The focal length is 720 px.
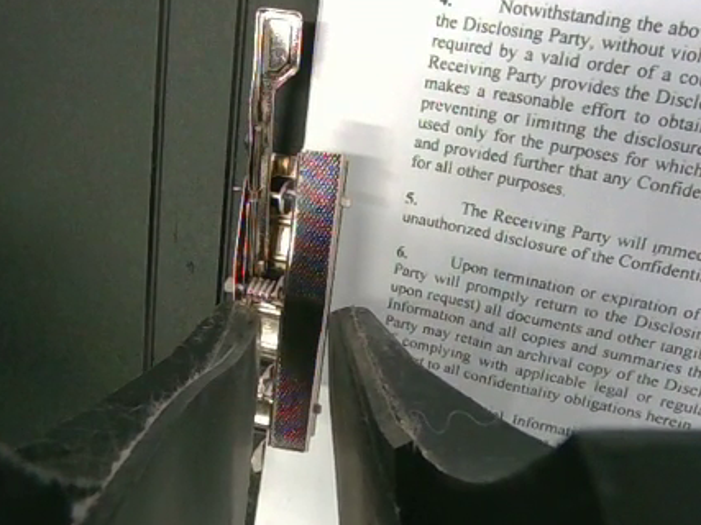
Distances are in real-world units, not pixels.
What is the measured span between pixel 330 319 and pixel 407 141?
46 mm

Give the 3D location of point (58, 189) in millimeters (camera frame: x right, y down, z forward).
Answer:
(-78, -20, 185)

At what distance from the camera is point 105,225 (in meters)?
0.18

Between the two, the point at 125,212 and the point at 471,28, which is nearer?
the point at 471,28

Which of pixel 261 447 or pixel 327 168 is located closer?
pixel 327 168

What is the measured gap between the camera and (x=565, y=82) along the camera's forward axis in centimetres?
15.3

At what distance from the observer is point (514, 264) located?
16.5 centimetres

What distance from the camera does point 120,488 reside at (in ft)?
0.18

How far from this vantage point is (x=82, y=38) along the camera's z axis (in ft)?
0.57

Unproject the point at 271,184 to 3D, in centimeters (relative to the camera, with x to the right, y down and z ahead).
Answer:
(-1.9, -1.8, 16.7)

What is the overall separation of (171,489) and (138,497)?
0.01m

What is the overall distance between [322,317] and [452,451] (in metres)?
0.08

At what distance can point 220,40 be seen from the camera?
0.17 m

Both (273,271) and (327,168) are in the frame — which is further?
(273,271)

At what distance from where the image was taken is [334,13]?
158 millimetres

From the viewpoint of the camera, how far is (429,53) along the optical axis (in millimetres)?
157

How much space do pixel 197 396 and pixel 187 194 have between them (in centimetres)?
9.5

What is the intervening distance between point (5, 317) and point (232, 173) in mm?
83

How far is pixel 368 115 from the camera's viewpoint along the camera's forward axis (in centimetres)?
16.3

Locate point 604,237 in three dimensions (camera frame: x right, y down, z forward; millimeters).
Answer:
(55, -6, 160)
